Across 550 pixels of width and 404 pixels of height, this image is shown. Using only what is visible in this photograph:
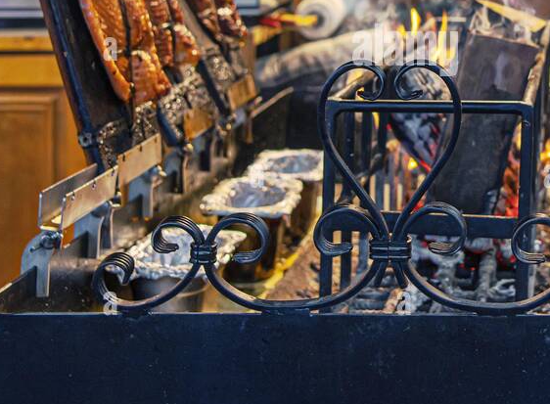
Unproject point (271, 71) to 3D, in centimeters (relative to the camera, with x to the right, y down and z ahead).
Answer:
(-1, -46, 434)

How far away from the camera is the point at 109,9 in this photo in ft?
7.40

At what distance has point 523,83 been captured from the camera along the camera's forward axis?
2492 millimetres

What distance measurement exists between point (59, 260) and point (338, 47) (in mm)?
2460

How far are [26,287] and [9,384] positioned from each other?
0.16 metres

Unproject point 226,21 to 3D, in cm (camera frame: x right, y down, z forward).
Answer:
(-12, -44, 297)

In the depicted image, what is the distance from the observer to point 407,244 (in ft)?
5.93

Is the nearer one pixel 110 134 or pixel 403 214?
pixel 403 214

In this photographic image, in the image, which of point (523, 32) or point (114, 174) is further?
point (523, 32)

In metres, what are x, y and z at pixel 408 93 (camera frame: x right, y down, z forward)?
(0.21, -0.17, 1.92)

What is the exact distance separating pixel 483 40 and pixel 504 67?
0.32 feet

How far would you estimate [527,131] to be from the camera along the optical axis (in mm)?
1947

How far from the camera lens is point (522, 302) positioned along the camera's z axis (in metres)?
1.78

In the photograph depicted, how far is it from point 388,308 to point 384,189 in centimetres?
84

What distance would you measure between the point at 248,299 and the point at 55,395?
0.33 metres

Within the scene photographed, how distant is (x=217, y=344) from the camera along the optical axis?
6.13 ft

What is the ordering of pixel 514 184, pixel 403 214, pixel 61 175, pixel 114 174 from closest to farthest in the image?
pixel 403 214, pixel 114 174, pixel 514 184, pixel 61 175

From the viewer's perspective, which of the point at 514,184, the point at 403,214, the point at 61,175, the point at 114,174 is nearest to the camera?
the point at 403,214

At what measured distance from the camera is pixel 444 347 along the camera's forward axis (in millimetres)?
1831

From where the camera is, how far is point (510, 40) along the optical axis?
2562mm

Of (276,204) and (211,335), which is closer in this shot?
(211,335)

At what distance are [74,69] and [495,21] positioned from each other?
1.24 meters

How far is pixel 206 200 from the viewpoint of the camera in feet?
8.37
